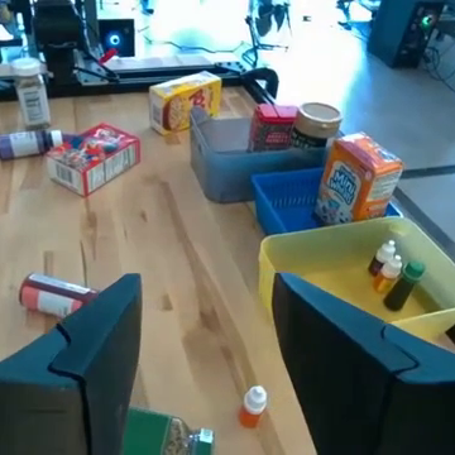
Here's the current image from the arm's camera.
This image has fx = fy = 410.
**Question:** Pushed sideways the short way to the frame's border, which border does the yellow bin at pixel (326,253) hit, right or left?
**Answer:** right

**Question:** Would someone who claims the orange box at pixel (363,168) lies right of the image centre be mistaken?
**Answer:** no

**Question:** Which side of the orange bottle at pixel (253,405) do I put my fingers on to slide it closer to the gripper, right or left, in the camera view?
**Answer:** right

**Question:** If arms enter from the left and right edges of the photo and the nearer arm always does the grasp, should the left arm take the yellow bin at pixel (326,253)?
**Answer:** no

